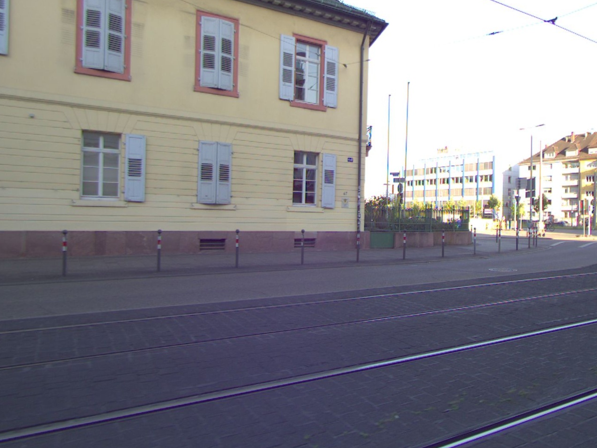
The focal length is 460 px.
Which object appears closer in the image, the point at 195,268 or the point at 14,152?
the point at 195,268

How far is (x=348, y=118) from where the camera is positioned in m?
18.3

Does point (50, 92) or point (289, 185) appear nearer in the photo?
point (50, 92)

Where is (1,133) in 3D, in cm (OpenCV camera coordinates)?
(-814, -242, 1355)

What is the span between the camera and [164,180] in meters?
15.4

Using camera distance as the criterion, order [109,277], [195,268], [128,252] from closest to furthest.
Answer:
[109,277]
[195,268]
[128,252]

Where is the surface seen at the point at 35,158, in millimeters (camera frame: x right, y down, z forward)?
(-7468, -1820, 13945)

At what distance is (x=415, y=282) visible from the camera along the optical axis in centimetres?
926

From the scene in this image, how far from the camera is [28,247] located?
13.9m

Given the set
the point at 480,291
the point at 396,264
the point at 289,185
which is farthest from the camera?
the point at 289,185

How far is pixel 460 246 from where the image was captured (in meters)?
19.3

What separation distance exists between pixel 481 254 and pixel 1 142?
15.6 m

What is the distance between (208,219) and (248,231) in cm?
147

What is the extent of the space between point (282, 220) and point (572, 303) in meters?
11.5

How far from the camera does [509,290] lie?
838 centimetres

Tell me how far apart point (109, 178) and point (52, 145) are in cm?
175

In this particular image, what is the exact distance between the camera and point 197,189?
15823 mm

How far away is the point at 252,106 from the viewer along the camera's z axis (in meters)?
16.6

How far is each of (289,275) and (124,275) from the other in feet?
12.4

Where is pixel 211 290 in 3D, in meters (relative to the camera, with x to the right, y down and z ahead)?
(-1.63, 1.20, 8.98)

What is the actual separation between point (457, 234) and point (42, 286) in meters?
17.7

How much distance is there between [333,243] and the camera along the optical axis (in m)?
18.2

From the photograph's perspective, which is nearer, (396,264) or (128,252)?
(396,264)
